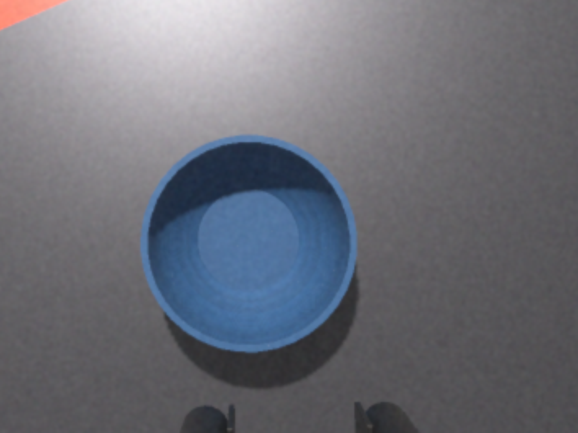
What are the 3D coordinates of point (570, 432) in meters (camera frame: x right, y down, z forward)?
(0.136, 0.104, 0.331)

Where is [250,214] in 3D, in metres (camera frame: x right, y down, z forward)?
(-0.019, -0.001, 0.315)

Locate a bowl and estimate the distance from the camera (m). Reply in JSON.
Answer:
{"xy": [248, 242], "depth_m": 0.315}

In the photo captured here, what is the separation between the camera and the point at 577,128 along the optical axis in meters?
0.330

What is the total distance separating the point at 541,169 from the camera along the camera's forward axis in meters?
0.329

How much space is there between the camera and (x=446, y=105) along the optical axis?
325 mm

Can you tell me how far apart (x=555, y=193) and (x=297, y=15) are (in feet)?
0.505

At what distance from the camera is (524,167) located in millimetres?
328

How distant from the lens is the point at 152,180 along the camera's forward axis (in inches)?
12.43

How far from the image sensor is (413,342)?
325 mm

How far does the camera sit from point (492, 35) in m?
0.327

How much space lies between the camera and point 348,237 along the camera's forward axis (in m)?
0.286
